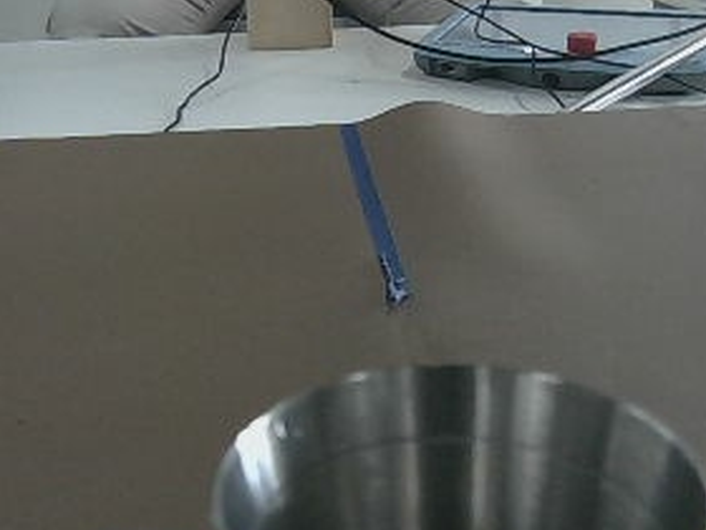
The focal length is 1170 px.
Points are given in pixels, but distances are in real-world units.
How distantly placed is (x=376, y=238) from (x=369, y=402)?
0.30 meters

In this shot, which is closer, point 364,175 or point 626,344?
point 626,344

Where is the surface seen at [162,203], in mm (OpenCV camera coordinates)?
(-97, -32, 597)

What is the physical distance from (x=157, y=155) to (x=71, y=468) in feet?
1.01

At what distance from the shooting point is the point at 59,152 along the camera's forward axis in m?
0.67

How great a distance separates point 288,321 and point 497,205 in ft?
0.51

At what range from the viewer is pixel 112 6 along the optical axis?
1.43 m

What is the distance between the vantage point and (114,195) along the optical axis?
1.989ft

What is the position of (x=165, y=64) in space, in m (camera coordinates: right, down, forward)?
(-0.202, -0.216, 1.259)

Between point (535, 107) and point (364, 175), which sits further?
point (535, 107)

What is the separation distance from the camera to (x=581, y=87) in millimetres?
1121

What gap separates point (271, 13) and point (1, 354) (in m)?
0.88

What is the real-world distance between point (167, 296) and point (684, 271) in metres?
0.22

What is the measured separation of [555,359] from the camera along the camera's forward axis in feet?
1.45

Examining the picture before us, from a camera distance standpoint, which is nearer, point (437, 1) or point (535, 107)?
point (535, 107)

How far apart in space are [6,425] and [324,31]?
3.085 ft

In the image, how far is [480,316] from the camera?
47.2cm

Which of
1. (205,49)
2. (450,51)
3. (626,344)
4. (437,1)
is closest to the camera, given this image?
(626,344)

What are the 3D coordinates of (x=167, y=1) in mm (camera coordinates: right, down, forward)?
(-231, -330, 1461)

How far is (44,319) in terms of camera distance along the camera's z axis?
481 millimetres

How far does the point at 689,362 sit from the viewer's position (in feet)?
1.43

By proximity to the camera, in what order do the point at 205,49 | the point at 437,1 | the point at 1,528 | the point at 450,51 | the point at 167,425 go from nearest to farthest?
the point at 1,528
the point at 167,425
the point at 450,51
the point at 205,49
the point at 437,1

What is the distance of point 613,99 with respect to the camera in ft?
3.28
